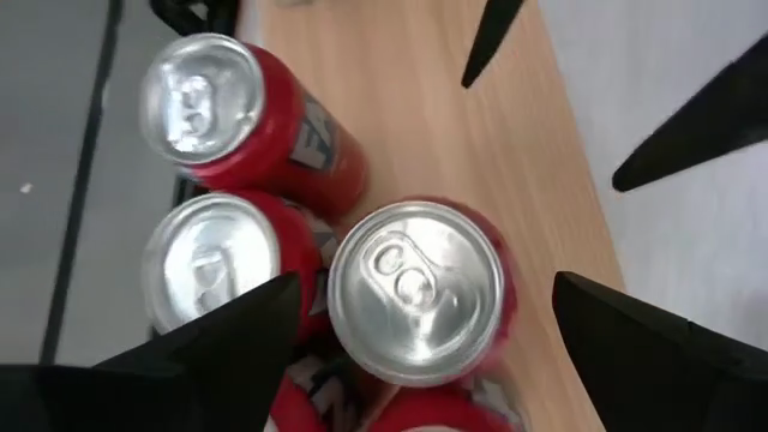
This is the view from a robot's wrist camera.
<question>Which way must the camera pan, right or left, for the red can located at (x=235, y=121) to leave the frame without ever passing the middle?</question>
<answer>right</answer>
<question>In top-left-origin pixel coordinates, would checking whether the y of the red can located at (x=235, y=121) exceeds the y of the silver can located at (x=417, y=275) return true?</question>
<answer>no</answer>
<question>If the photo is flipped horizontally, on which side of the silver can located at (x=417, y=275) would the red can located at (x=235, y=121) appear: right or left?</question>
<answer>right</answer>
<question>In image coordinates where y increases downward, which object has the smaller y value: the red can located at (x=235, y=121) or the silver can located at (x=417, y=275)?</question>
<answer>the red can</answer>
